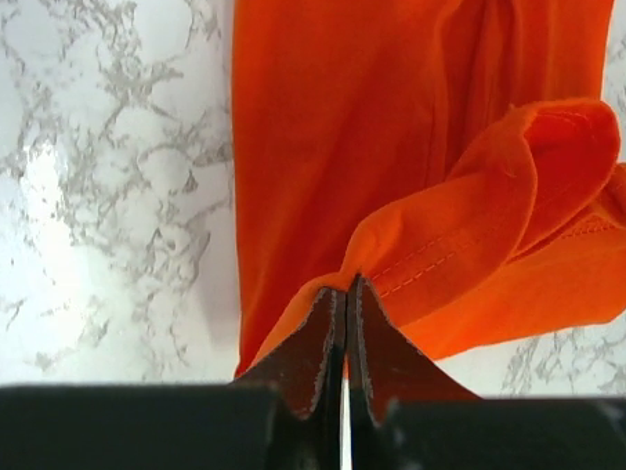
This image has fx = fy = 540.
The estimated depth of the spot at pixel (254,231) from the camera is 267 mm.
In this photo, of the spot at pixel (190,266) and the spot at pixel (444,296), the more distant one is the spot at pixel (190,266).
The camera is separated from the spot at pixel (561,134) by 192 mm.
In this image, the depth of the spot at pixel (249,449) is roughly 34 mm.
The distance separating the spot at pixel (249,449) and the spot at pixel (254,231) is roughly 235 mm.
